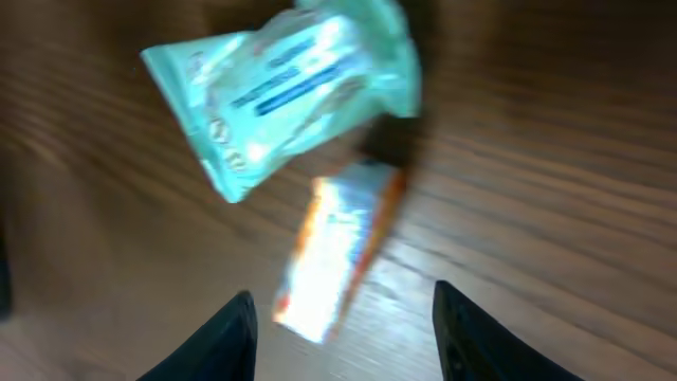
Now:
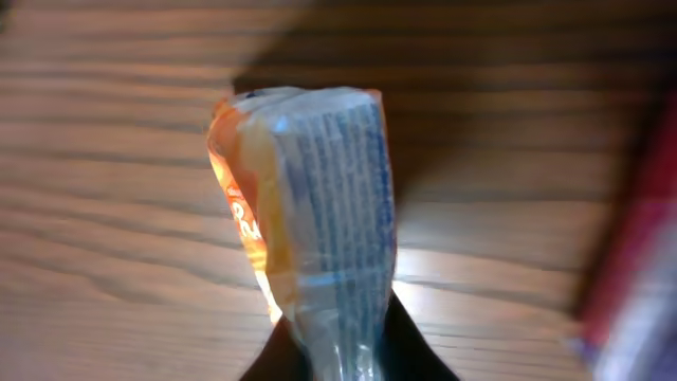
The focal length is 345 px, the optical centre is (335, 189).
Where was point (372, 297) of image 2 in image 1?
moved
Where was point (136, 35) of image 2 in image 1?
[489, 128]
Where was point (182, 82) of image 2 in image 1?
[506, 162]
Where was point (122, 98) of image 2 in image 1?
[455, 160]
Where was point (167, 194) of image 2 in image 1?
[451, 227]
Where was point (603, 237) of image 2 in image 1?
out of view
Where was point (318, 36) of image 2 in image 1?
[625, 162]
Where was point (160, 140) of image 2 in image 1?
[467, 192]
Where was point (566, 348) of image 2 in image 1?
out of view
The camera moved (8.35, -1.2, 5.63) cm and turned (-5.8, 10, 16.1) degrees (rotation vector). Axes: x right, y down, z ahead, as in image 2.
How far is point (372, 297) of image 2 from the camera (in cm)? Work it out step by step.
In image 1: it moved, so can't triangulate
Depth by eye ≈ 7.0 cm
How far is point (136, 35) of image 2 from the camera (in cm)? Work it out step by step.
In image 1: (489, 128)
Lens distortion: small
With the camera's turn undone = (489, 128) rotated by (5.8, -10, -16.1) degrees = (399, 65)
Disparity in x = 399 − 136 = 263 px
Pixels from centre = 399 − 335 = 64 px
Depth = (focal length × move right − pixels from centre × move ahead) ÷ disparity = (345 × 8.35 − 64 × 5.63) ÷ 263 = (2880.75 − 360.32) ÷ 263 = 2520.43 ÷ 263 = 9.6 cm
